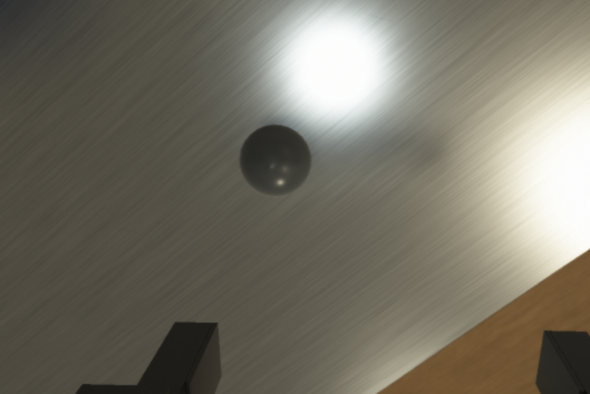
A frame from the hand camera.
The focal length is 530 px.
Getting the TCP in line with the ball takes 5.1 cm left and 3.7 cm up.
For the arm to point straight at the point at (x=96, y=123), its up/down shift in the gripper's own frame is 5.0 cm up.
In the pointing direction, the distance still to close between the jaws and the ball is 11.2 cm.
